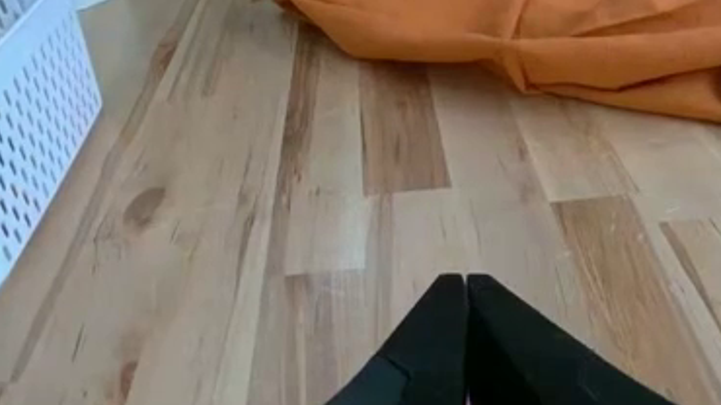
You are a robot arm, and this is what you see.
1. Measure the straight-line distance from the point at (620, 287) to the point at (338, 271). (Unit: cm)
Straight line: 11.9 cm.
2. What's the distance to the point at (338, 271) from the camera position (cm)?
It's roughly 27.7 cm from the lens.
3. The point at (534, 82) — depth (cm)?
I'd say 37.1 cm.
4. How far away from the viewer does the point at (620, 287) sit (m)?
0.253 m.
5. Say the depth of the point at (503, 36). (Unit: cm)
About 40.3 cm from the camera.
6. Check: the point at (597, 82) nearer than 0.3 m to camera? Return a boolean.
false
